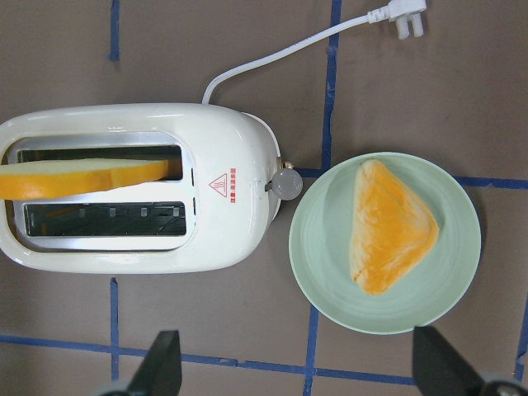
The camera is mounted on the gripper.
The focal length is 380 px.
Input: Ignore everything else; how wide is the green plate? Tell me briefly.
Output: Something like 19.6 cm.
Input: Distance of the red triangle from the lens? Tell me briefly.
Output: The depth is 27.7 cm.
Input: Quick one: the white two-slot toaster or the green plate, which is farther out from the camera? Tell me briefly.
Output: The green plate, it's more distant.
